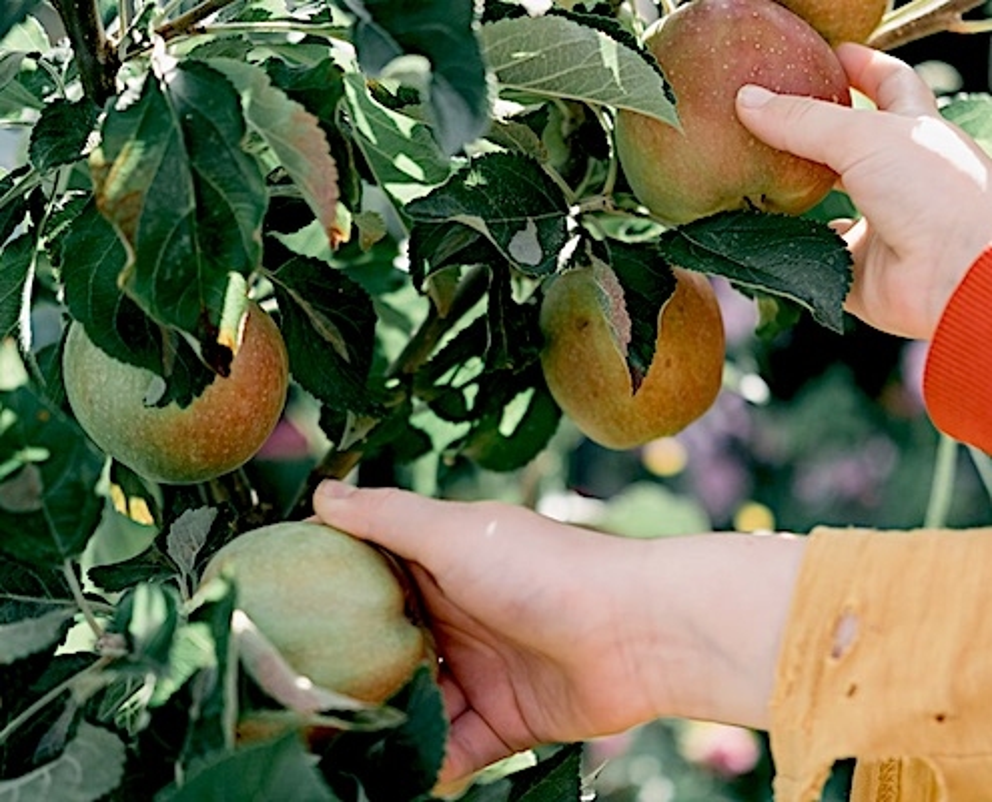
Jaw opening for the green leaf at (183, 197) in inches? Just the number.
2.0
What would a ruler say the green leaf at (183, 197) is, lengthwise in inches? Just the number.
3.3
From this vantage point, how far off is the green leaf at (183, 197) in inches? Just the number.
29.3
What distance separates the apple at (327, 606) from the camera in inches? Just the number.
31.7
